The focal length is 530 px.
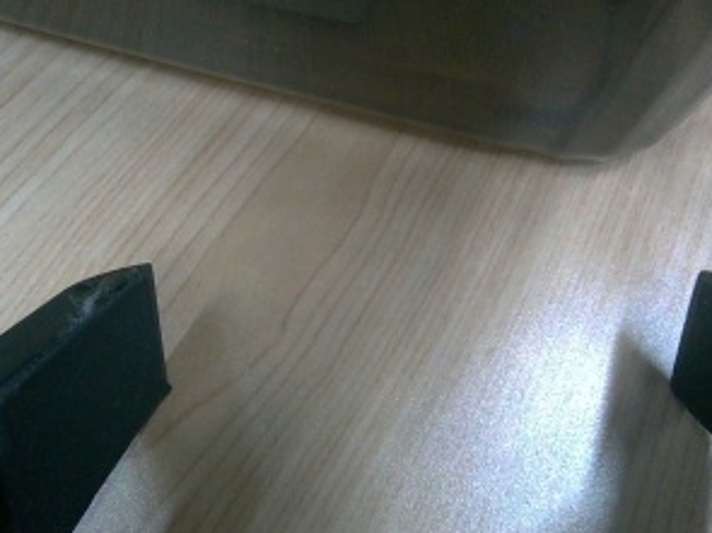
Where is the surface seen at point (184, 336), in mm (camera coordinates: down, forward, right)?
(13, 101, -33)

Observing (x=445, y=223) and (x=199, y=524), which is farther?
(x=445, y=223)

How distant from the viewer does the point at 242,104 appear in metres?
0.13

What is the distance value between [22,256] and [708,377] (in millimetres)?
127

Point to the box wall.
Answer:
[341, 54]

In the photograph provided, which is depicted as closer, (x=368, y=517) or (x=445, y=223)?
(x=368, y=517)

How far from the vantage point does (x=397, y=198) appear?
4.48 inches

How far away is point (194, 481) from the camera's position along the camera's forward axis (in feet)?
0.29

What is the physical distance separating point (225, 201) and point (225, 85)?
0.110 feet

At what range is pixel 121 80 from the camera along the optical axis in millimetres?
129

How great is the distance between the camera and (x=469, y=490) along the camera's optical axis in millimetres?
88

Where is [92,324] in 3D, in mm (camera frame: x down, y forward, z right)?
(7, 67, -33)

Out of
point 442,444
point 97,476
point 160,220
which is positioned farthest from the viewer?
point 160,220

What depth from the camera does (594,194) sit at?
0.374 ft

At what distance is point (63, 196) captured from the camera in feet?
0.38

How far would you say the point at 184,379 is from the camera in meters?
0.10

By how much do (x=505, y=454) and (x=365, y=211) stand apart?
0.06 meters
